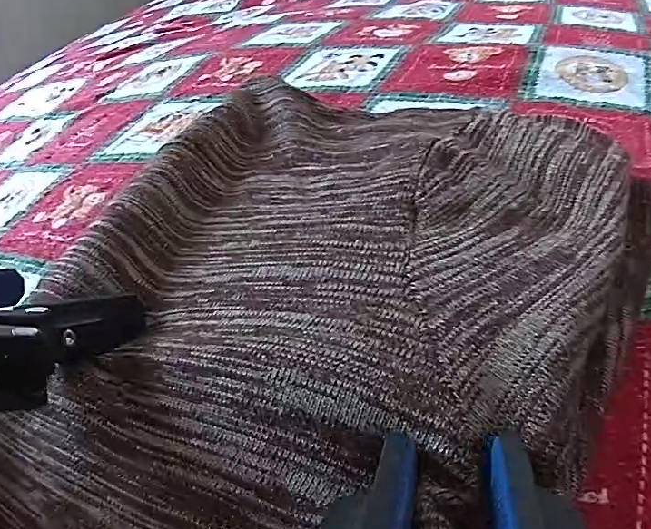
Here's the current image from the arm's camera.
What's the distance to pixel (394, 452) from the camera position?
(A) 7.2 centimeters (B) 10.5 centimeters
(B)
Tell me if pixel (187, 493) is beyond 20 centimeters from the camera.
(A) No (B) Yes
(A)
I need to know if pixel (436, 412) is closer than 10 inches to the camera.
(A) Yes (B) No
(A)
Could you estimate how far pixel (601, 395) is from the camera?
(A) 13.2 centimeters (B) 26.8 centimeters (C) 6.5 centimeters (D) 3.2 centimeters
(A)
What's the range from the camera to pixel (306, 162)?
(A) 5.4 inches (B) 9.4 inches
(B)
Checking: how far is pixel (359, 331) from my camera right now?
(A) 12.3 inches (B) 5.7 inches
(B)
